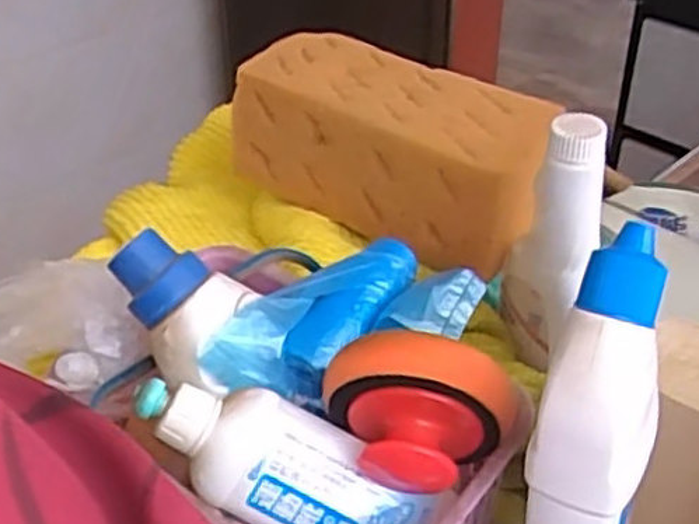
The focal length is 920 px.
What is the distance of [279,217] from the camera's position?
2.198 ft

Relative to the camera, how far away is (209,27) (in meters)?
2.097

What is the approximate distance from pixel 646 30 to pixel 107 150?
44.82 inches

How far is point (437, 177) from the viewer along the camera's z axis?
0.582 metres

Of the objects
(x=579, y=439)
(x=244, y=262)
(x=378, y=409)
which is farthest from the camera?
(x=244, y=262)

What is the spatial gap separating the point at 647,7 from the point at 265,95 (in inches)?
45.55

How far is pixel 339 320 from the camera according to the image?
48.9 cm

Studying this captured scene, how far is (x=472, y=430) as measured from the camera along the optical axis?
1.423ft

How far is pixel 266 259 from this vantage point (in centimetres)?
55.8

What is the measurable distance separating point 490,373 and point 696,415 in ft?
0.386

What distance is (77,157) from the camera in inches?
78.71

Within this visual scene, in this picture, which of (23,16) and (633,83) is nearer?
(633,83)

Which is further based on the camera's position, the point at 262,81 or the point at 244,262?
the point at 262,81

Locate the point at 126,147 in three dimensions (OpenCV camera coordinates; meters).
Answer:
(-0.490, -0.251, 2.011)

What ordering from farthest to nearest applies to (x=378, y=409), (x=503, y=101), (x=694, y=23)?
(x=694, y=23) > (x=503, y=101) > (x=378, y=409)

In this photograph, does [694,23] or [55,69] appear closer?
[694,23]

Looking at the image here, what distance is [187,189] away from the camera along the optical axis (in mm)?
731

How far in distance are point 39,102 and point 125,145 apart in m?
0.205

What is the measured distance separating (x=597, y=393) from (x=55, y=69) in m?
1.830

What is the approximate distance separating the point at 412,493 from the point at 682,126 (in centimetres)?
134.4

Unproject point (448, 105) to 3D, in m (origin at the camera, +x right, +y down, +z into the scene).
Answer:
(0.068, -0.107, 0.628)

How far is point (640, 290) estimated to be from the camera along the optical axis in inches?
13.60

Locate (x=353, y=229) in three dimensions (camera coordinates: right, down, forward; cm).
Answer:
(0.3, -2.3, 64.6)
